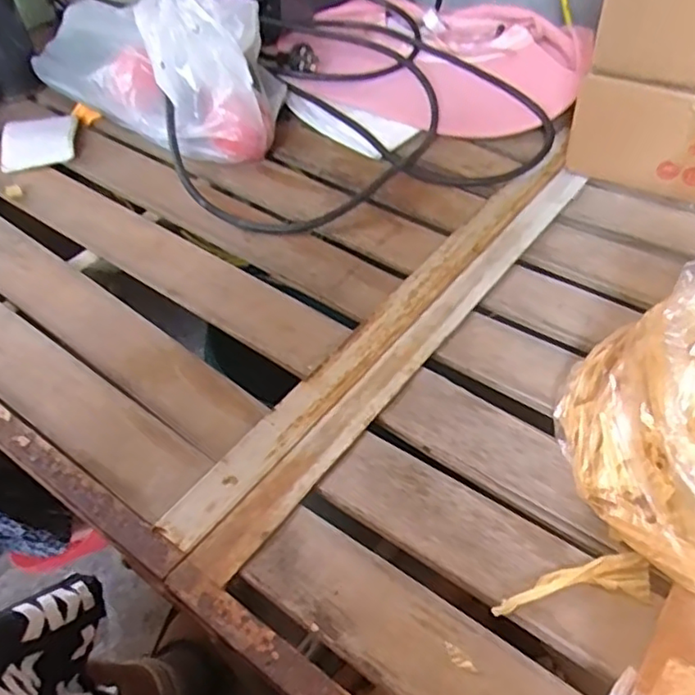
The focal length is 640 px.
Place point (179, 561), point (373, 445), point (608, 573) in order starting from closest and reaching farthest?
1. point (608, 573)
2. point (179, 561)
3. point (373, 445)

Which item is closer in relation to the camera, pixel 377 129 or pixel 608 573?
pixel 608 573

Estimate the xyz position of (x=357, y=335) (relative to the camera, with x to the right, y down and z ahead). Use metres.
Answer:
(0.009, -0.010, 0.529)

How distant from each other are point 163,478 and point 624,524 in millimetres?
298

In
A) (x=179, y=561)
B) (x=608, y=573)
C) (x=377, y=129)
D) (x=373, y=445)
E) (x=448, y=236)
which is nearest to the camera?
(x=608, y=573)

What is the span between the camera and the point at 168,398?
20.06 inches

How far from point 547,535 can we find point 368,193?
38.6 centimetres

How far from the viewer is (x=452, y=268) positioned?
22.81 inches

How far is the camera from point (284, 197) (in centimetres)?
66.7

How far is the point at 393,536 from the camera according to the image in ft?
1.333

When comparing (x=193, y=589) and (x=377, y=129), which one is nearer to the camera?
(x=193, y=589)

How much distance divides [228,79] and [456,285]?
1.015ft

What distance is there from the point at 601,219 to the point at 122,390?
0.464m

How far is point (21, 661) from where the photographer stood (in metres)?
0.373

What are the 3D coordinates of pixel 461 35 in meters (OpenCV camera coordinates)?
(0.144, -0.396, 0.817)

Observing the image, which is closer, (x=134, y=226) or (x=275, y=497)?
(x=275, y=497)

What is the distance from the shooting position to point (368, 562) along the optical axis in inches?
15.33

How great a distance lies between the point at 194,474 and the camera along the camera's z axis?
0.449 m

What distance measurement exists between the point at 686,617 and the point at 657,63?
45.5 cm

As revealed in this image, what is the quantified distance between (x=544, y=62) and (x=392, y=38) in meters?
0.201

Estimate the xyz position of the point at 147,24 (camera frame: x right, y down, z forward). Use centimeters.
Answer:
(-21.1, -34.1, 68.7)

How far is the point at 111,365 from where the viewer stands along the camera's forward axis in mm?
532

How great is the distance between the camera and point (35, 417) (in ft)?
1.580
